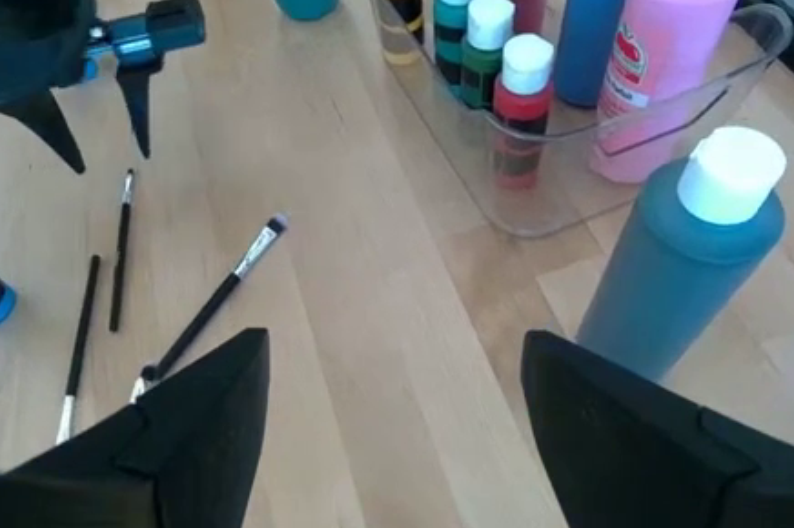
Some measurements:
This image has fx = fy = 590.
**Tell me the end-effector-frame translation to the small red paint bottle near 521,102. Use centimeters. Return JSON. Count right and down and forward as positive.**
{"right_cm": 9.0, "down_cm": -1.8, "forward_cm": 25.3}

